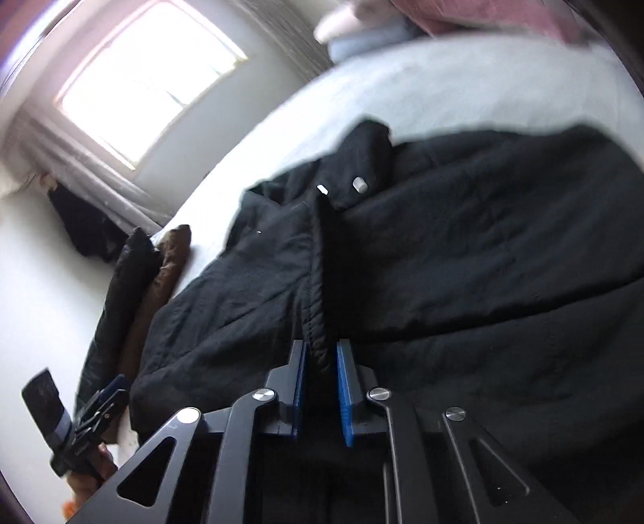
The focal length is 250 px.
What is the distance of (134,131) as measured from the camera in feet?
4.245

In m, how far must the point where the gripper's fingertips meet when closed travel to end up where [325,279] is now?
0.039

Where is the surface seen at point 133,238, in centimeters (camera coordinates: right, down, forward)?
(-44.9, -9.9, 45.8)

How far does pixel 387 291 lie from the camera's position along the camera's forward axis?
5.54 inches

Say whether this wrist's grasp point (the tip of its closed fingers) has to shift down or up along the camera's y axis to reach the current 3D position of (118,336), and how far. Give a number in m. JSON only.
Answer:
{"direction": "down", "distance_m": 0.085}

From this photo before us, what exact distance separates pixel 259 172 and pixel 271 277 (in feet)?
1.435

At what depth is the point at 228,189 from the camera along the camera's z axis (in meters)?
0.617

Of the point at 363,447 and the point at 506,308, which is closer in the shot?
the point at 363,447

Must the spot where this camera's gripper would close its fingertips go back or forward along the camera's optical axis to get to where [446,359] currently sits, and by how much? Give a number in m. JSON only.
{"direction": "back", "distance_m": 0.026}

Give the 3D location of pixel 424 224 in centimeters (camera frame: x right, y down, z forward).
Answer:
(6.4, -3.5, 14.4)

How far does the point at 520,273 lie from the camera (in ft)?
0.309

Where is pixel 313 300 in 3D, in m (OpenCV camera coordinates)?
(-0.005, 0.011, 0.133)

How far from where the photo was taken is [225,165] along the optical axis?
845 mm

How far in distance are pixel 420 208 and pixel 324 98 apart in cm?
71.0

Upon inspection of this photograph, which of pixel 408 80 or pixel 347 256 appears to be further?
pixel 408 80

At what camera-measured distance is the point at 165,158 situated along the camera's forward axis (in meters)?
1.499

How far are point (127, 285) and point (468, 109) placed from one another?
0.701 metres

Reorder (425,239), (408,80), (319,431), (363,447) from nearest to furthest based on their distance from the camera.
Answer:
1. (363,447)
2. (319,431)
3. (425,239)
4. (408,80)

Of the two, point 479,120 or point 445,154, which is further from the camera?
point 479,120

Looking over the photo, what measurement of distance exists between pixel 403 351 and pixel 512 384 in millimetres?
60

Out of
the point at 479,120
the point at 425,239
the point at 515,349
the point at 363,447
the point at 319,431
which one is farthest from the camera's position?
the point at 479,120

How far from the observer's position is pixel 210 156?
168.0 centimetres

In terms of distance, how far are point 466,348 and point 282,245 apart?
149mm

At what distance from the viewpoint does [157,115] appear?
1339mm

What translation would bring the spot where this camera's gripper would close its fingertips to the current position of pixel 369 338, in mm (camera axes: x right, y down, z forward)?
(24, -5, 3)

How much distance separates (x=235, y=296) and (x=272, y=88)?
2.130 metres

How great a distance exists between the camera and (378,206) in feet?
0.554
